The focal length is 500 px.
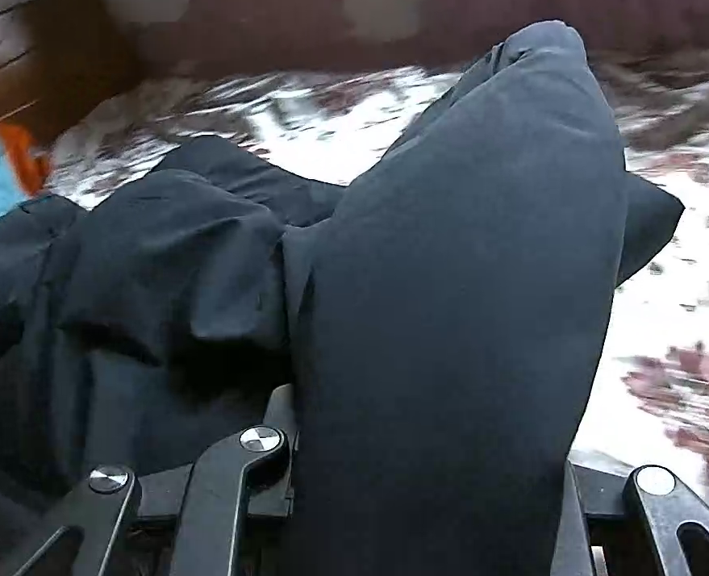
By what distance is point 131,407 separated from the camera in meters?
0.16

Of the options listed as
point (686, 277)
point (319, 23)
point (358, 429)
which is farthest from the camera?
point (319, 23)

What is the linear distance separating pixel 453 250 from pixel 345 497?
0.167ft

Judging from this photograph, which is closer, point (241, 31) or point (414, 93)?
point (414, 93)

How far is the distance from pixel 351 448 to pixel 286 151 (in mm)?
733

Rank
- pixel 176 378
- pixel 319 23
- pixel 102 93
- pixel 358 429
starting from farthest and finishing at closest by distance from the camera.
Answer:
pixel 102 93
pixel 319 23
pixel 176 378
pixel 358 429

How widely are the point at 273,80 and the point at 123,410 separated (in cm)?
106.4

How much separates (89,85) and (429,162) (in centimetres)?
161.0

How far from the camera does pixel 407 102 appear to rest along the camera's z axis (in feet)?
2.70

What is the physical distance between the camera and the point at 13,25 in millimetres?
1050

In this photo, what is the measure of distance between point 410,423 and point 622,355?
316mm

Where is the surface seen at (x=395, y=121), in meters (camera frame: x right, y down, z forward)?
(0.070, -0.282, 0.808)

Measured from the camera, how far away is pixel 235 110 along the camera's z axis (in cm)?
105.3

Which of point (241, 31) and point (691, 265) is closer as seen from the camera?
point (691, 265)

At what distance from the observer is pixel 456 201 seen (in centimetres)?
10.2

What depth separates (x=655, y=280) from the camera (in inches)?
15.79

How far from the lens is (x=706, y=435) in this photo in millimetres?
273

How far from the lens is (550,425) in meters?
0.08

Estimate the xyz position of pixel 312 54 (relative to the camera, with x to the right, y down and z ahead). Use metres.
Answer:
(-0.120, -0.636, 1.250)

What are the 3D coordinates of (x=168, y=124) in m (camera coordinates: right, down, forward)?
(-0.482, -0.404, 1.155)

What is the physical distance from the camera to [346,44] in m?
1.20

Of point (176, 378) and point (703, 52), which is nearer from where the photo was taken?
point (176, 378)

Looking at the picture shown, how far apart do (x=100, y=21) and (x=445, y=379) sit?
1749mm
